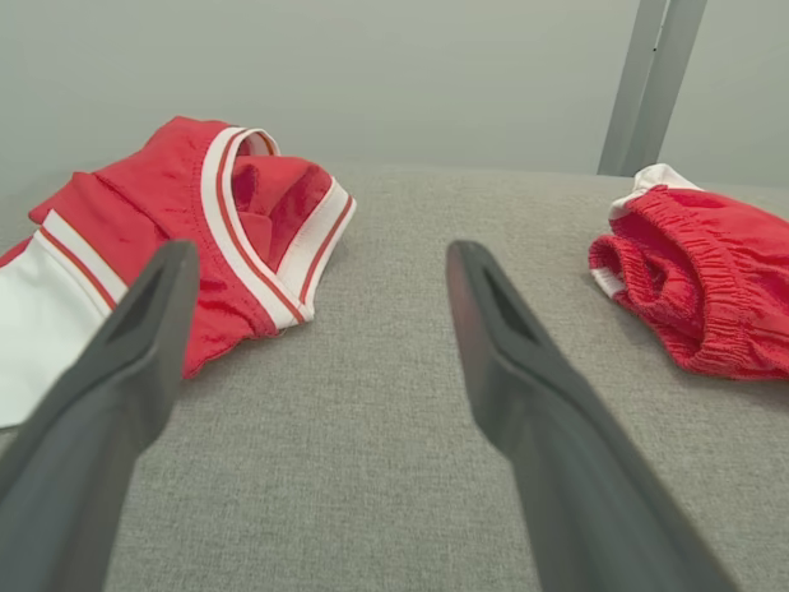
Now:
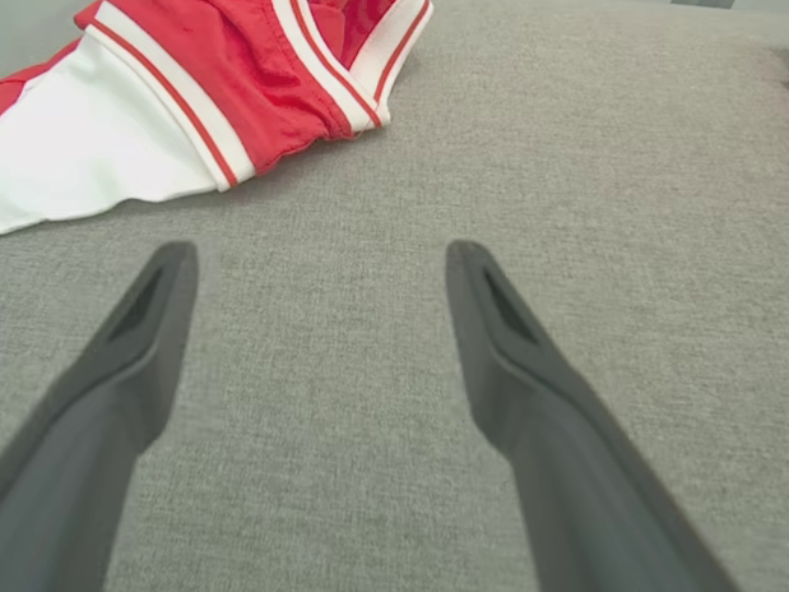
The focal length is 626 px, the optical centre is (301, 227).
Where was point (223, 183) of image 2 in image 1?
hidden
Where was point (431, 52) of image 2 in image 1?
[360, 239]
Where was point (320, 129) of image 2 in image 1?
[245, 331]
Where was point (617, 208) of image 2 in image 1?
hidden
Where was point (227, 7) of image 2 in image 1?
[162, 218]
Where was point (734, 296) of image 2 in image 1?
hidden
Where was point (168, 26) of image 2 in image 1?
[107, 237]
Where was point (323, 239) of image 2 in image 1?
[243, 444]
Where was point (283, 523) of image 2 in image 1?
out of view
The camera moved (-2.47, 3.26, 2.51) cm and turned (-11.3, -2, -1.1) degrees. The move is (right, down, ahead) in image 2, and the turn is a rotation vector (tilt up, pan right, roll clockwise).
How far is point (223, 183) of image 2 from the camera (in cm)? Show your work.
Same point in image 1: hidden, so can't triangulate
Depth ≈ 25.1 cm
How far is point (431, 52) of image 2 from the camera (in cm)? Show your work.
Same point in image 1: (360, 239)
Lens distortion: small
With the camera's turn undone = (360, 239) rotated by (11.3, 2, 1.1) degrees = (384, 116)
Parallax in y = 116 - 52 = 64 px
Pixels from centre = 116 - 227 = -111 px
Depth = (focal length · move down - pixels from centre · move ahead) / parallax = (626 · 3.26 - (-111) · 2.51) / 64 = (2040.76 - (-278.61)) / 64 = 2319.37 / 64 = 36.2 cm
